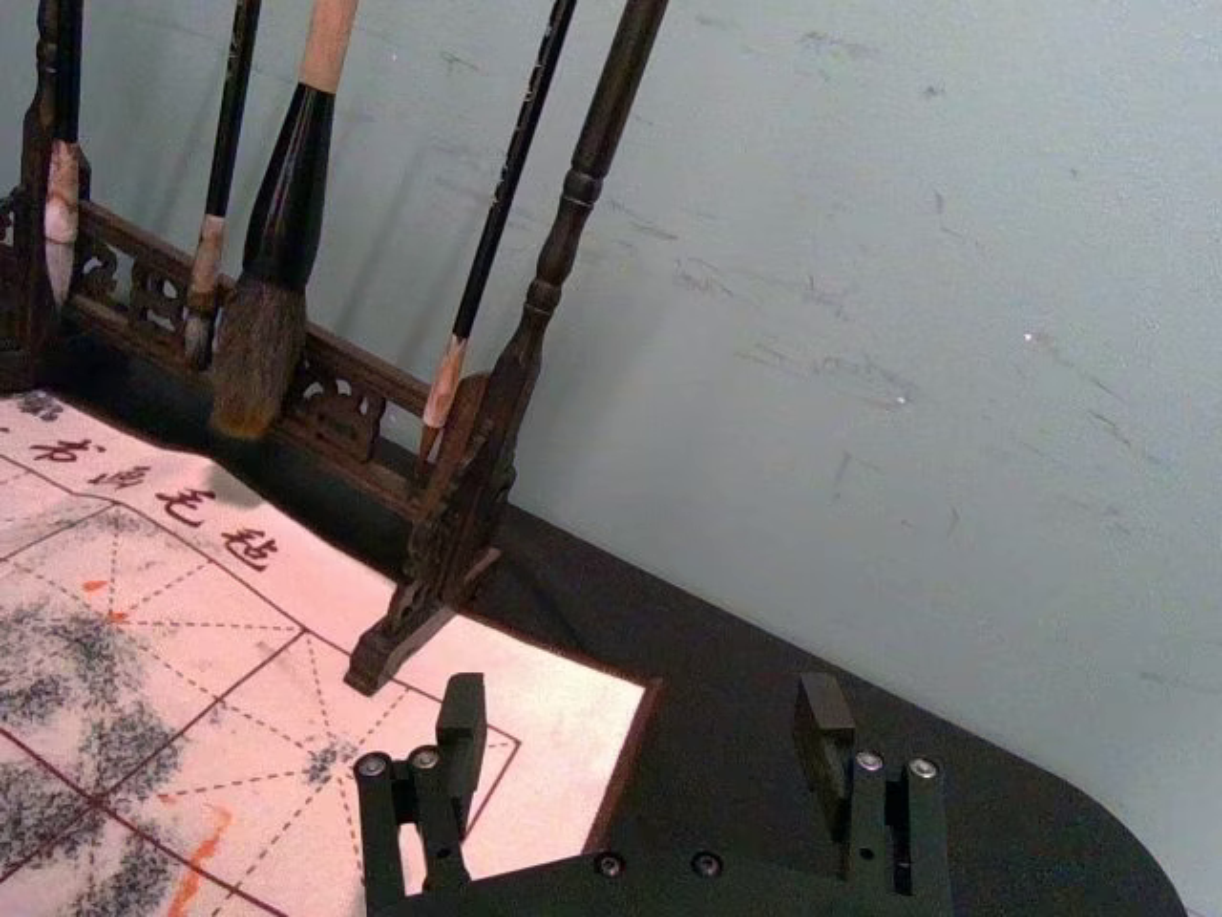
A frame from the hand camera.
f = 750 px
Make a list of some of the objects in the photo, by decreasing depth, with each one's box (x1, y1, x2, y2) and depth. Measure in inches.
- wooden brush stand: [0, 0, 664, 693], 13.5 in
- black calligraphy brush: [44, 0, 84, 308], 12.6 in
- black calligraphy brush: [183, 0, 262, 369], 12.3 in
- black calligraphy brush: [210, 0, 357, 439], 11.4 in
- white calligraphy mat: [0, 392, 645, 917], 9.8 in

